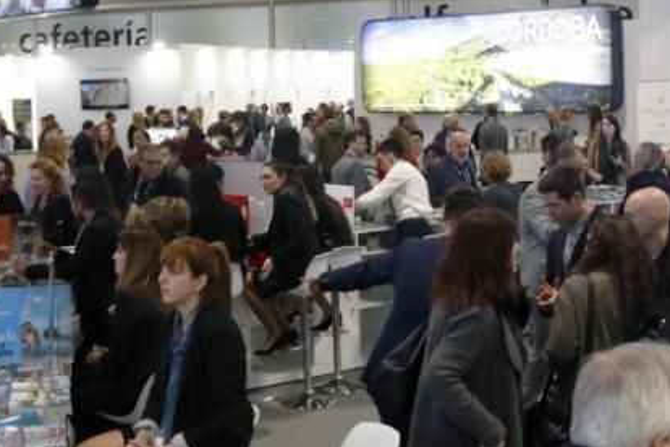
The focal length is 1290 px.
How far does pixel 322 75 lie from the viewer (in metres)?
17.4

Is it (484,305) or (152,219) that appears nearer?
(484,305)

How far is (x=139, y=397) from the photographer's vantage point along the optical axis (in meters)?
5.03

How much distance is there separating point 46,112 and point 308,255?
943 cm

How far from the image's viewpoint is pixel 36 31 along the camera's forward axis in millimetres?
16577

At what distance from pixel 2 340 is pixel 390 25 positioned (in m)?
11.9

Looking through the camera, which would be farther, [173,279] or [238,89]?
[238,89]

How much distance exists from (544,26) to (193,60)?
4.24 m

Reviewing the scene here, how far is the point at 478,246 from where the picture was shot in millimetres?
3952

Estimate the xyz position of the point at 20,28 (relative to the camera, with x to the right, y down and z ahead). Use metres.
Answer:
(-4.31, -2.66, 17.33)

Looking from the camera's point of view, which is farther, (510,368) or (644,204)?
(644,204)

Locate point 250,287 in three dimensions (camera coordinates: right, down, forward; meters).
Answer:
(-0.52, 0.38, 7.82)

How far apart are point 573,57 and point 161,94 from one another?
4903mm

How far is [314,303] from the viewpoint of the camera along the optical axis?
29.5ft

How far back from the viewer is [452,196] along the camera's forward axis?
5188 millimetres

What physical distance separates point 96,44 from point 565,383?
12.4m

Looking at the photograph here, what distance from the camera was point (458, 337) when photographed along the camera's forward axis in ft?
12.8

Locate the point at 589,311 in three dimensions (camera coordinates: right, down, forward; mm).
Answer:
(804, 275, 4167)

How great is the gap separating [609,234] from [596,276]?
0.48 ft

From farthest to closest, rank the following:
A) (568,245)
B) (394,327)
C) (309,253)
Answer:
(309,253) → (568,245) → (394,327)

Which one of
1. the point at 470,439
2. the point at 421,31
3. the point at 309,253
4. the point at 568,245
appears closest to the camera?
the point at 470,439

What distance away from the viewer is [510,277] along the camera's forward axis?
4.03 meters

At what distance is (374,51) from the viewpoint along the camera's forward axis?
1640cm
